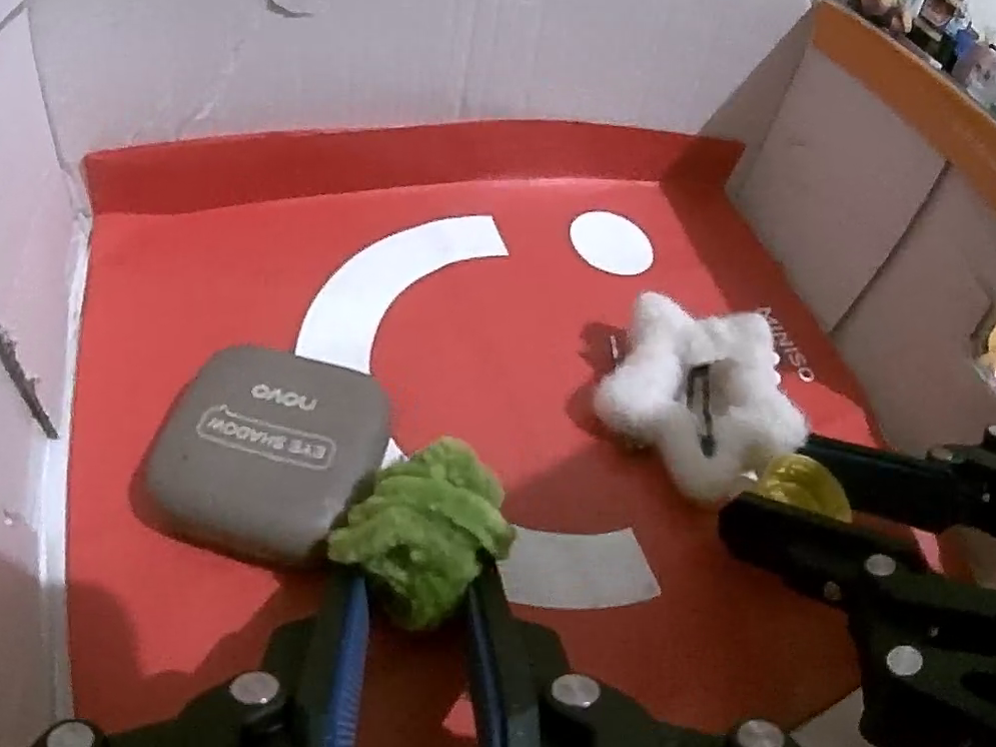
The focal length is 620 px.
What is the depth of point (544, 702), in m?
0.077
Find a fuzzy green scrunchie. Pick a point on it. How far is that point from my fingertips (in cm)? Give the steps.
Where the fingertips would meet: pixel (411, 579), depth ≈ 13.1 cm
Fuzzy green scrunchie: pixel (420, 527), depth ≈ 11.3 cm
Ahead = object depth - fingertip depth = 11.3 - 13.1 = -1.8 cm
Right of the fingertips ≈ 0.2 cm
Down from the fingertips ≈ -1.5 cm
Straight-line distance = sqrt(ahead^2 + right^2 + down^2) = sqrt((-1.8)^2 + 0.2^2 + (-1.5)^2) = 2.4 cm
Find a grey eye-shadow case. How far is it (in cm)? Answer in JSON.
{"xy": [263, 467], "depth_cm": 12.4}
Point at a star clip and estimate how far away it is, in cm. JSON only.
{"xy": [699, 397], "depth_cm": 16.1}
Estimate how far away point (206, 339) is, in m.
0.163
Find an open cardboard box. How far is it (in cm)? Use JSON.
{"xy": [413, 26], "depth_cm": 16.0}
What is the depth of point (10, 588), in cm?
10.2
